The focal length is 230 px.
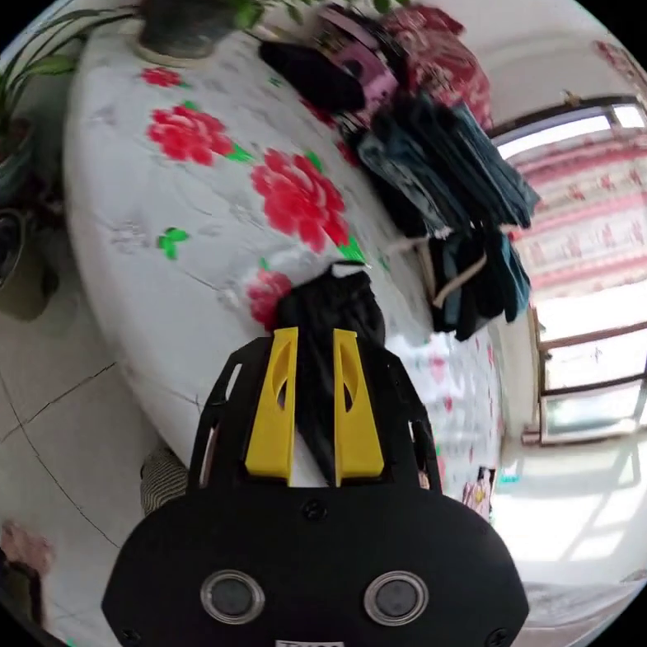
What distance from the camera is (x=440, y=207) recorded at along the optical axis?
61.1cm

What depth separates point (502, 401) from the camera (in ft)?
7.787

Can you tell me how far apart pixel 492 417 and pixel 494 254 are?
6.169 ft

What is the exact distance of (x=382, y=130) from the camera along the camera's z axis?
1.685 ft

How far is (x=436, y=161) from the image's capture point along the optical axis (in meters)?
0.509

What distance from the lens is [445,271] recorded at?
746mm

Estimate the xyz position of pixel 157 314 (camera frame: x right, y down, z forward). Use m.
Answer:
(-0.189, -0.012, 0.223)

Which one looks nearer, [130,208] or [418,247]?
[130,208]

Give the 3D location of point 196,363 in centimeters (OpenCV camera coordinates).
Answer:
(-14.9, 4.6, 24.5)

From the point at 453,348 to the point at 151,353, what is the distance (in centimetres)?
111.3

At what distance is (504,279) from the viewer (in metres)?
0.619

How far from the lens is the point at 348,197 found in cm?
55.5

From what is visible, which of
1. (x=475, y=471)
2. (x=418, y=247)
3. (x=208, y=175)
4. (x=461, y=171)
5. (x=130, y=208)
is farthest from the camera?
(x=475, y=471)

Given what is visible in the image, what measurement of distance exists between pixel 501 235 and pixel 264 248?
73.1 cm

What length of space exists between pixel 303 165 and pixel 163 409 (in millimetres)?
537

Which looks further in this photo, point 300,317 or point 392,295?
point 392,295

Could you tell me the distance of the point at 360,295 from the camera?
400 mm

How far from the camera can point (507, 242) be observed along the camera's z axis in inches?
24.28

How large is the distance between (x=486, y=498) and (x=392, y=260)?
1.787m

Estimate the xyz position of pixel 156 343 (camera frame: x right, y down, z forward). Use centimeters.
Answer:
(-18.8, 2.1, 22.0)

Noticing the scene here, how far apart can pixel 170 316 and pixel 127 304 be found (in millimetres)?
54

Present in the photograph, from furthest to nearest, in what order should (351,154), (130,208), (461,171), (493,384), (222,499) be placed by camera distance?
(493,384) → (351,154) → (461,171) → (130,208) → (222,499)

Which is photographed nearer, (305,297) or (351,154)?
(305,297)
